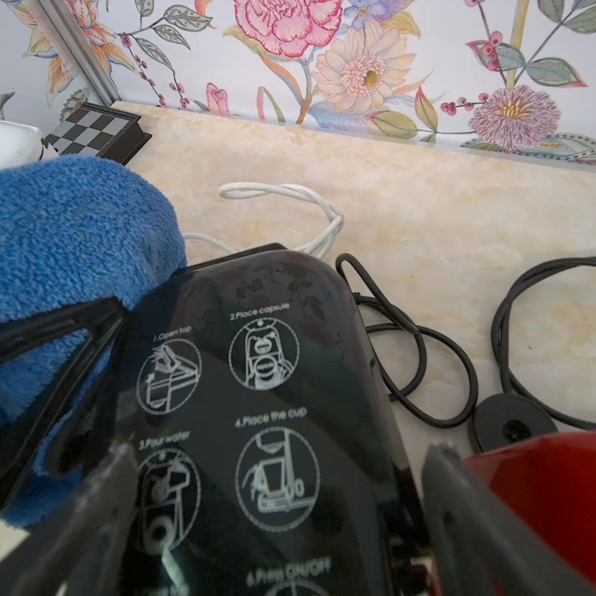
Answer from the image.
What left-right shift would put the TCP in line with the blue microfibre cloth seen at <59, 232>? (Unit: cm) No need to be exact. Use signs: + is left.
+8
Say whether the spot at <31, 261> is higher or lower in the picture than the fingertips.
higher
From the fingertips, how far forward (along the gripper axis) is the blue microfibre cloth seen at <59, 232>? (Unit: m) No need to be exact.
0.05
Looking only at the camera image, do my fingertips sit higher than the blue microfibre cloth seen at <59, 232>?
no
